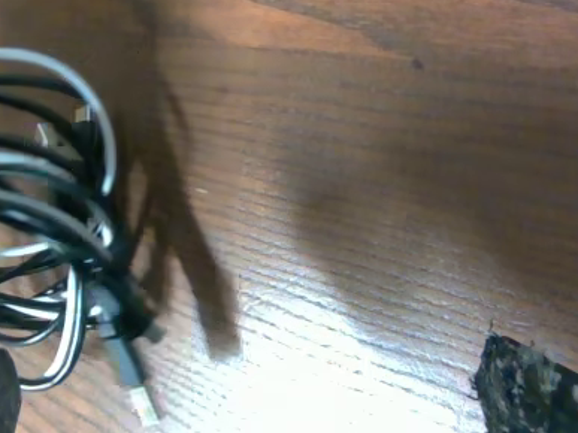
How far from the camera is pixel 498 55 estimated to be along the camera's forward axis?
137mm

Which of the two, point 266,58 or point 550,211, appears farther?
point 266,58

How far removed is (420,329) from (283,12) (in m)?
0.11

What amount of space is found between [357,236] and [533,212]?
0.05 meters

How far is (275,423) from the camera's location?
0.16 meters

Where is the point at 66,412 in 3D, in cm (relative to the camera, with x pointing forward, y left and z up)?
(18.8, 9.1, -8.1)

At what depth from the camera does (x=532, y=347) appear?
13.2 cm

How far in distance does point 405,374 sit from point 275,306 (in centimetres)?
4.3

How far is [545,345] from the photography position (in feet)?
0.43

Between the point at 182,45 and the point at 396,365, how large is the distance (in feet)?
0.42

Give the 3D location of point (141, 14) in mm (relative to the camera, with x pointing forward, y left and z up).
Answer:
(180, 57, 77)

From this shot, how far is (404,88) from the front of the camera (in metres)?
0.14

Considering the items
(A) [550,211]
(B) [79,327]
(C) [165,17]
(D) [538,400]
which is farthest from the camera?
(C) [165,17]

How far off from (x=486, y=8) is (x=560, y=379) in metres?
0.10

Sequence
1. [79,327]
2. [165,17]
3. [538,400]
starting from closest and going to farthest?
1. [538,400]
2. [79,327]
3. [165,17]

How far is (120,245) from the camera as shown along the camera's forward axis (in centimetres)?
17.3

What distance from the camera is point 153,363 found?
174 millimetres

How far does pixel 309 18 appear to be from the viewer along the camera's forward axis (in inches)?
6.15

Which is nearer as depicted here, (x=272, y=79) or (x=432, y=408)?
(x=432, y=408)

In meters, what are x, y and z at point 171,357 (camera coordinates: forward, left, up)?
(0.171, 0.043, -0.051)

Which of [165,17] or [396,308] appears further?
[165,17]

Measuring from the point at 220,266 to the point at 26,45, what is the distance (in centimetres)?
13.6

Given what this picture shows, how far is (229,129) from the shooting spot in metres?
0.17
